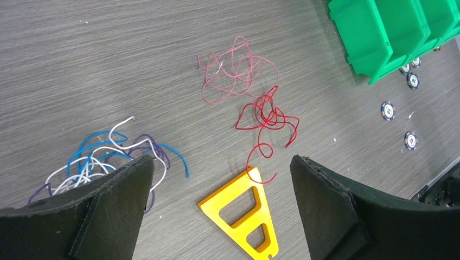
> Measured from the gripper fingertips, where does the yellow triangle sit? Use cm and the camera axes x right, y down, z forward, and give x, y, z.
(4.2, 10.5, 17.8)
